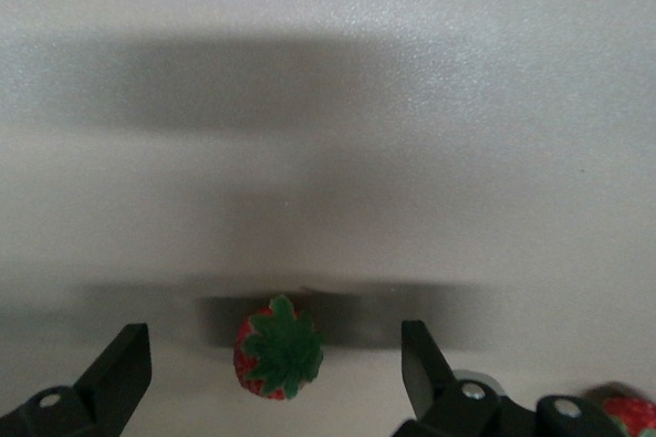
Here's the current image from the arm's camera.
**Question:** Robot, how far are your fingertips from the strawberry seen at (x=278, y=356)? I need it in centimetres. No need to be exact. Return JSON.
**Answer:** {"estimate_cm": 2}

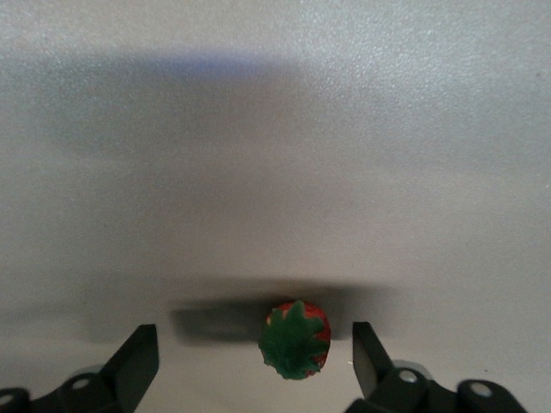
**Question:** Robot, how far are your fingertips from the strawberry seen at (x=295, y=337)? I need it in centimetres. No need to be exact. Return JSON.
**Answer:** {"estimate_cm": 3}

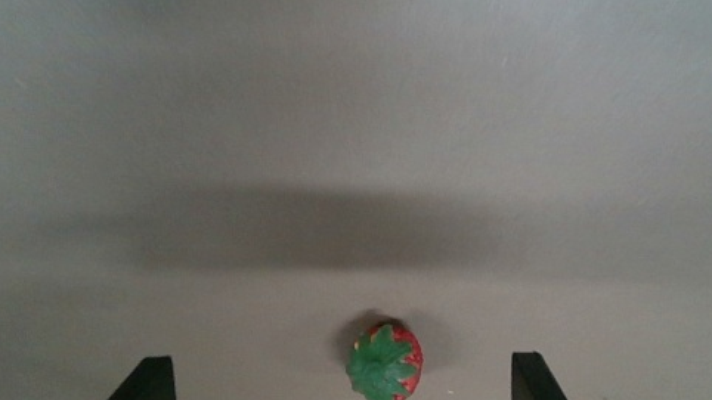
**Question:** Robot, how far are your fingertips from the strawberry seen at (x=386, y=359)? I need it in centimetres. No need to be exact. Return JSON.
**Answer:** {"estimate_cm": 6}

